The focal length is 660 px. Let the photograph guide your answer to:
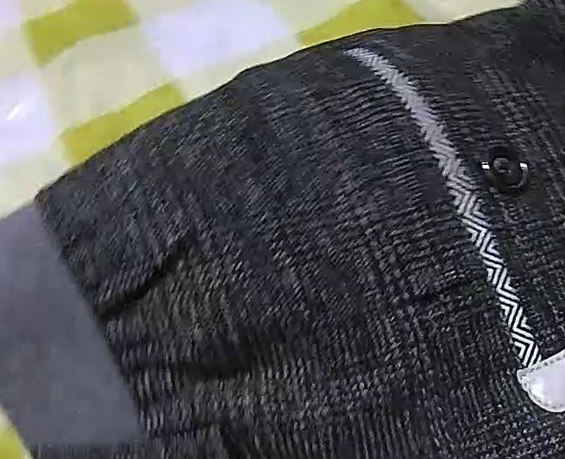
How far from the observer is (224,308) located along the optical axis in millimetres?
167

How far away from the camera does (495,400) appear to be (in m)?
0.161

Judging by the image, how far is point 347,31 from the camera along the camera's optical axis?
0.283m

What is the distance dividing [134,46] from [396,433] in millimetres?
221

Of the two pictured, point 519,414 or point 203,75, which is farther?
point 203,75

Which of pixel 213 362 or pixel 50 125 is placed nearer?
pixel 213 362

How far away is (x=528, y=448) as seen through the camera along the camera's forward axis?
15.5cm

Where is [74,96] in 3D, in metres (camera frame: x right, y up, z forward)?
(-0.093, 0.063, 0.282)

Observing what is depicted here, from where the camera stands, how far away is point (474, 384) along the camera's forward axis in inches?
6.41

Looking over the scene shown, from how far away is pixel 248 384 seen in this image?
0.165 metres

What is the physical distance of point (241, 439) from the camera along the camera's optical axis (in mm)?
160

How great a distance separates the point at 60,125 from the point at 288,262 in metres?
0.153

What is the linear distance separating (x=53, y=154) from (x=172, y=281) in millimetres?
127

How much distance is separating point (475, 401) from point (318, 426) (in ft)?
0.138

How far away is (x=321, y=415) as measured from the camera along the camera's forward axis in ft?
0.525

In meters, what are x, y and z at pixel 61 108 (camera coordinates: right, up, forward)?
(-0.098, 0.057, 0.279)

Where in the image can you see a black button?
[503, 173]
